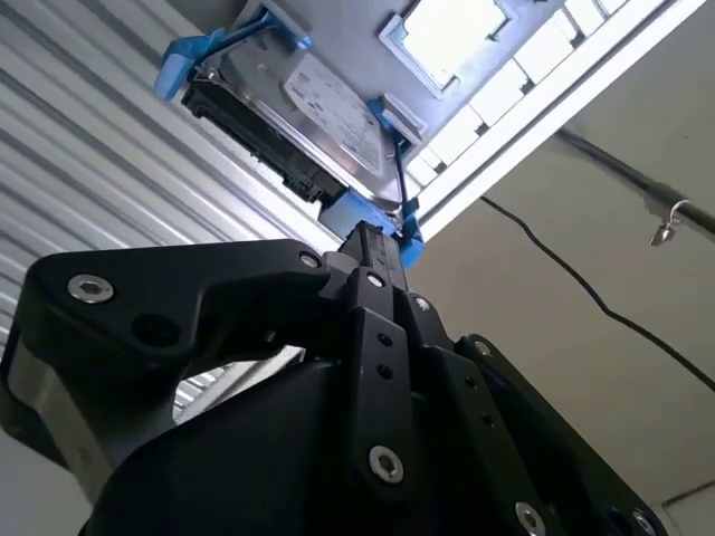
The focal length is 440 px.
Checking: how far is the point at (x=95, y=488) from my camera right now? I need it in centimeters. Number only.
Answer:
6.4
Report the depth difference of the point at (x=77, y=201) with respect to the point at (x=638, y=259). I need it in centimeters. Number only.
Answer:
-98.9
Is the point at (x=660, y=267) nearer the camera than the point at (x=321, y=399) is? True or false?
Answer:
False
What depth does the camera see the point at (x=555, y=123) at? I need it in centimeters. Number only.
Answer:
30.9
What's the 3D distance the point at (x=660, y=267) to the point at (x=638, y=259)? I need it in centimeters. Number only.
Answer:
8.4
